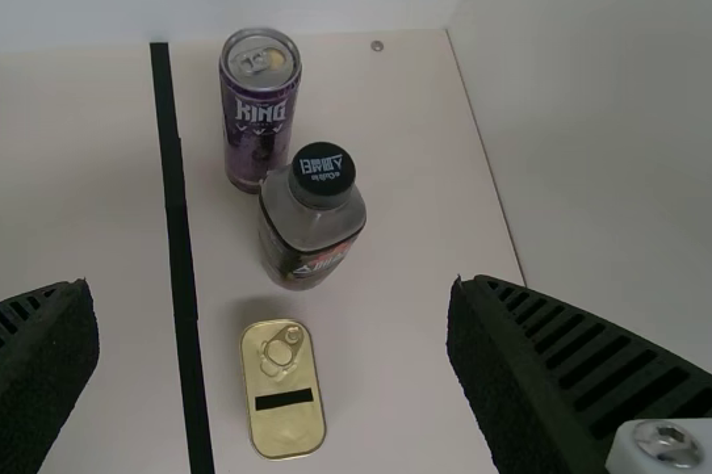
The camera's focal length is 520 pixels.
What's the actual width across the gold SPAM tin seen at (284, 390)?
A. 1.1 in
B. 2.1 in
B
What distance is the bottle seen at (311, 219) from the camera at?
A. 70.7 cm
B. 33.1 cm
B
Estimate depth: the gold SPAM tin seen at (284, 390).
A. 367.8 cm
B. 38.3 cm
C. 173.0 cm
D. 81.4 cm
B
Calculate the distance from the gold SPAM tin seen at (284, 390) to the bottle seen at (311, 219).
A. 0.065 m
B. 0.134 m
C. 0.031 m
B
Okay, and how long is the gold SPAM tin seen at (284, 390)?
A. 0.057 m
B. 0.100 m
B
